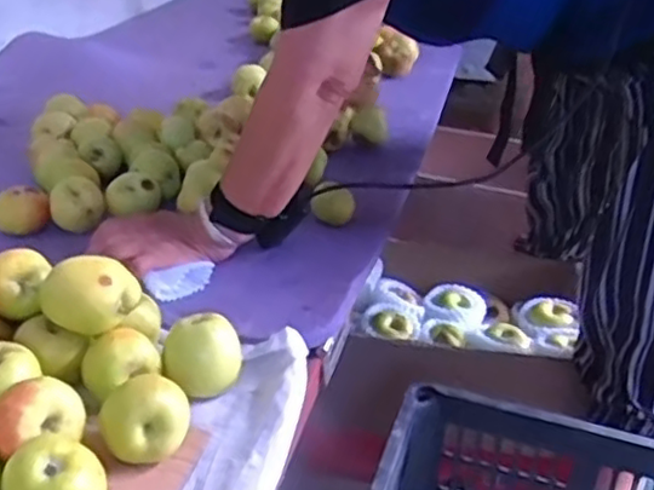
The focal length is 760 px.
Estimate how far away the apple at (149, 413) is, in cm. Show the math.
Endpoints: (97, 419), (190, 419)
True span ≈ 6.8 cm
Apparent span = 190 - 97 = 93 px
Depth = focal length × true span / apparent span = 760 × 6.8 / 93 = 55.6 cm
